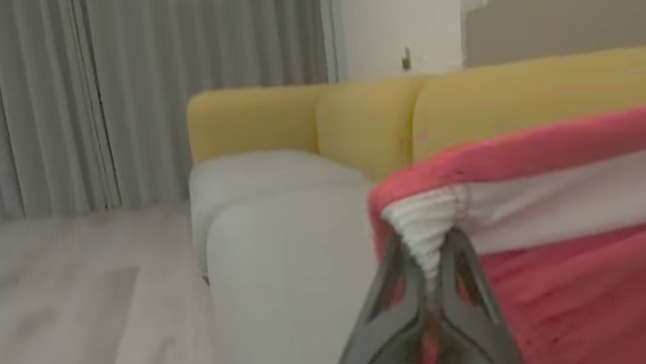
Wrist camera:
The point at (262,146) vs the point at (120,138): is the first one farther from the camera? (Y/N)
N
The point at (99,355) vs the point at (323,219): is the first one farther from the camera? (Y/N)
Y
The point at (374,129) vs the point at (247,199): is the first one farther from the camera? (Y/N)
Y
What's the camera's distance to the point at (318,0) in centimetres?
360 cm
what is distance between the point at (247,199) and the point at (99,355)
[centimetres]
54 cm
